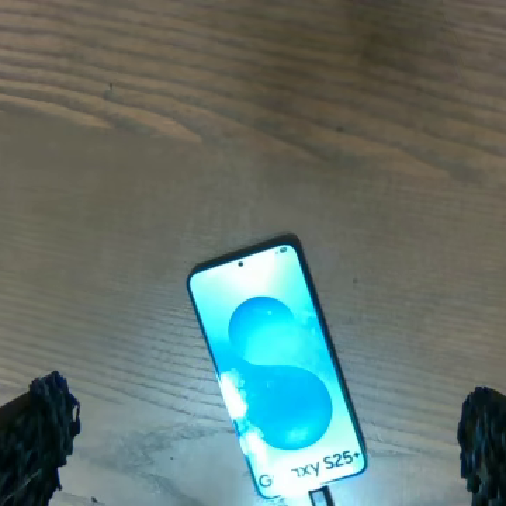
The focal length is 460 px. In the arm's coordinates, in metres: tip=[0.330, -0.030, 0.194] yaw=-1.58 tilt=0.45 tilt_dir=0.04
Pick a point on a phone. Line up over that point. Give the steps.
Phone: pixel (257, 309)
Going straight down, the gripper lands at: (271, 303)
Error right in the image ≈ -0.009 m
Error up in the image ≈ -0.004 m
Image right, in the arm's axes = (cos(yaw), sin(yaw)) = (cos(-1.58), sin(-1.58)) = (-0.009, -1.000)
Image up, in the arm's axes = (-sin(yaw), cos(yaw)) = (1.000, -0.009)
Move = error right × image right + error up × image up = -0.009 × (-0.009, -1.000) + (-0.004) × (1.000, -0.009) = (-0.004, 0.009) m
New position = tip + move = (0.330, -0.030) + (-0.004, 0.009) = (0.326, -0.021) m
Length of the move = √((-0.004)² + 0.009²) = 0.010 m
Lined up to begin with (within 0.02 m)? 0.010 < 0.02, so yes
